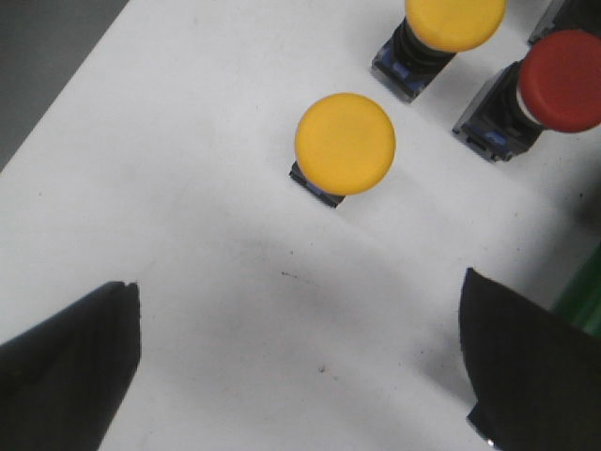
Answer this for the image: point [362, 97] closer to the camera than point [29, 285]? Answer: yes
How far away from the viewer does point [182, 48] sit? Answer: Point [182, 48] is at a depth of 25.1 centimetres.
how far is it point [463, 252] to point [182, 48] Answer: Point [463, 252] and point [182, 48] are 18.6 centimetres apart.
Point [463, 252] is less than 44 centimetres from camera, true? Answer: yes
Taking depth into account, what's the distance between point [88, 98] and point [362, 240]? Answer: The distance separating point [88, 98] and point [362, 240] is roughly 16.5 centimetres.
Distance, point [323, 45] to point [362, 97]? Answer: A straight line from point [323, 45] to point [362, 97] would be 8.9 centimetres long.
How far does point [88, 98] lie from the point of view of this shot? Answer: Looking through the camera, point [88, 98] is about 25.0 centimetres away.
